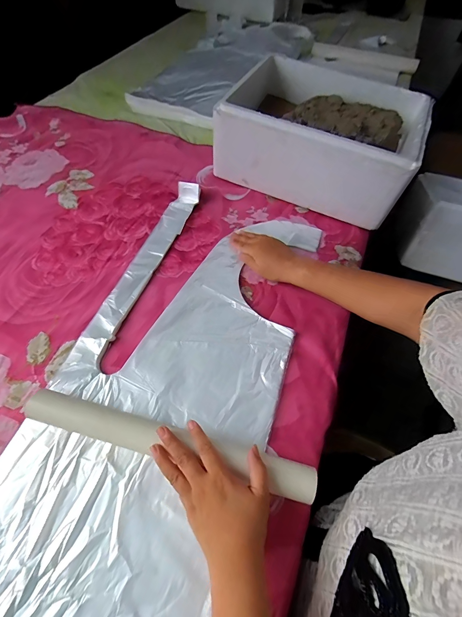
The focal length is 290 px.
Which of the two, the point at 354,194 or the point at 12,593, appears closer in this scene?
the point at 12,593

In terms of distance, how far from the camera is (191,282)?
503 mm

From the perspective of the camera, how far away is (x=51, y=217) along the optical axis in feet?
1.901

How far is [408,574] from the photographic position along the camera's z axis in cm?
19.6

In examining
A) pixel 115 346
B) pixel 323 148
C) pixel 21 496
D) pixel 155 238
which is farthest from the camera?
pixel 155 238

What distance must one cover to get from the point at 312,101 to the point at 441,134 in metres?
0.783

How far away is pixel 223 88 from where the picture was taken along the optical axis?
789mm

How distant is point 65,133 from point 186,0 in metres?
0.863

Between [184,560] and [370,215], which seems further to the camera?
[370,215]

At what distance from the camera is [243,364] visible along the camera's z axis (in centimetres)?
43.2

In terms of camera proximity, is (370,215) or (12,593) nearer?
(12,593)

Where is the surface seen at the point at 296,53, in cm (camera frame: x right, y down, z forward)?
(22.1, -86.2, 97.6)

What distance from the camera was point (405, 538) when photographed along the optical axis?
211mm

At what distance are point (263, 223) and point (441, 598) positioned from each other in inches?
20.99

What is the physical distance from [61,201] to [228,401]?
0.537 metres

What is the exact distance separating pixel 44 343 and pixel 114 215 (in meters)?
0.285

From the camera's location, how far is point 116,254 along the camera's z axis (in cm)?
53.9

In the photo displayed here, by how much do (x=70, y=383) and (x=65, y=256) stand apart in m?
0.249

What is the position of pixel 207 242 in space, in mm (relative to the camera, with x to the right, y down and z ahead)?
(-46, -128, 562)

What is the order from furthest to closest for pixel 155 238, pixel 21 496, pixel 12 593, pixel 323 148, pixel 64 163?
pixel 64 163
pixel 155 238
pixel 323 148
pixel 21 496
pixel 12 593

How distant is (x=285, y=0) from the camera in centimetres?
105.3

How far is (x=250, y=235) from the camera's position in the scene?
1.799 feet

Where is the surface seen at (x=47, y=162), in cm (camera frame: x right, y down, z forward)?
(-42.0, -33.5, 66.2)
